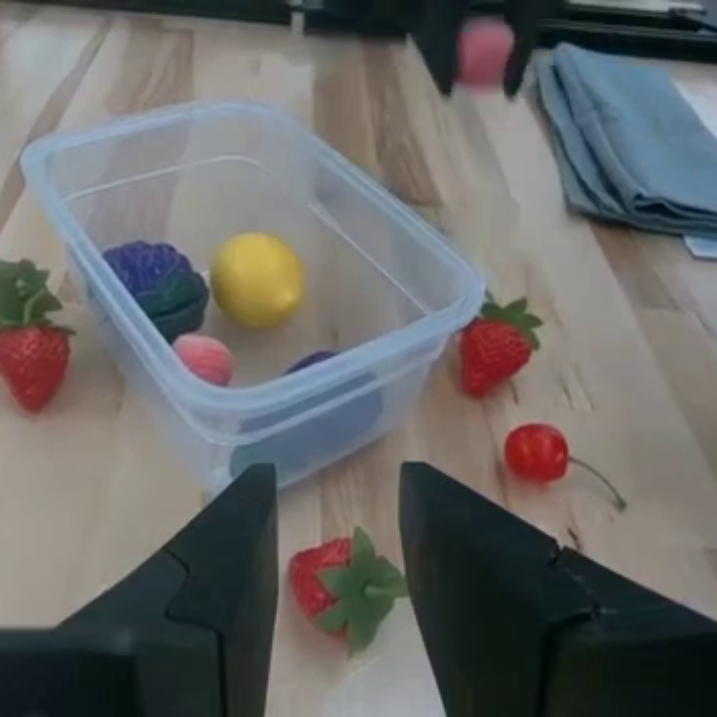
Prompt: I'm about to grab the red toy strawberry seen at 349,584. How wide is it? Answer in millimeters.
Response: 32

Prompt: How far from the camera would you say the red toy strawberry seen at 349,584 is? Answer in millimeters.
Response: 212

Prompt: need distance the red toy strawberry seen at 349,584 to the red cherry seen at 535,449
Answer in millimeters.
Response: 106

